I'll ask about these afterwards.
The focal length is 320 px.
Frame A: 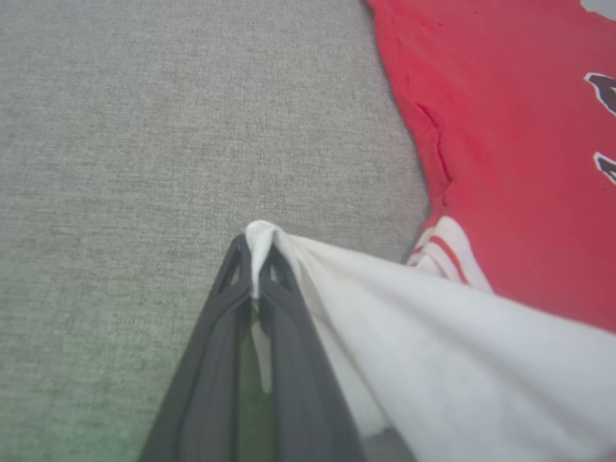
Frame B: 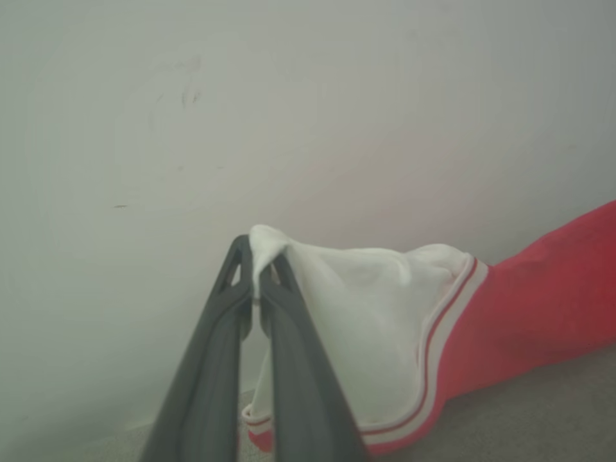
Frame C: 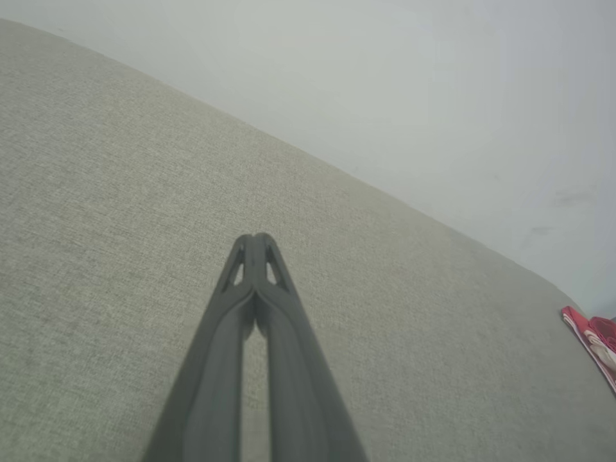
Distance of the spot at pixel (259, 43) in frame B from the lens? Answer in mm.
309 millimeters.
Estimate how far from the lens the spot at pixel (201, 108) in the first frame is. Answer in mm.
135 millimeters.
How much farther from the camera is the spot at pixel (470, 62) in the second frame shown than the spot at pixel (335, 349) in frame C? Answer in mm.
152 millimeters.
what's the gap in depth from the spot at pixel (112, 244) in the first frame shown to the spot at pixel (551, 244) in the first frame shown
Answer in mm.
35 millimeters.
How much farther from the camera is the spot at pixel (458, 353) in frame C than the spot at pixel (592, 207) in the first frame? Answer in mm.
150 millimeters.
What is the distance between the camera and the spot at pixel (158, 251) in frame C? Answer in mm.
203 millimeters.
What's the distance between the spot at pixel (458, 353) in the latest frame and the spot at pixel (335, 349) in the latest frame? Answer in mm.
137 millimeters.
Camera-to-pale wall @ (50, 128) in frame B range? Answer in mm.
282 millimeters.
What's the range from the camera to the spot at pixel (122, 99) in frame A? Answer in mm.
129 millimeters.
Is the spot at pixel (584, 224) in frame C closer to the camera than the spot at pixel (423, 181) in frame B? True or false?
False.
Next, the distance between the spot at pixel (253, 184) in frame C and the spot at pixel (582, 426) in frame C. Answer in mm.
415 millimeters.
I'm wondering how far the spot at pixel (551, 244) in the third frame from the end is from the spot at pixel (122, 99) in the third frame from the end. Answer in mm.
191 millimeters.
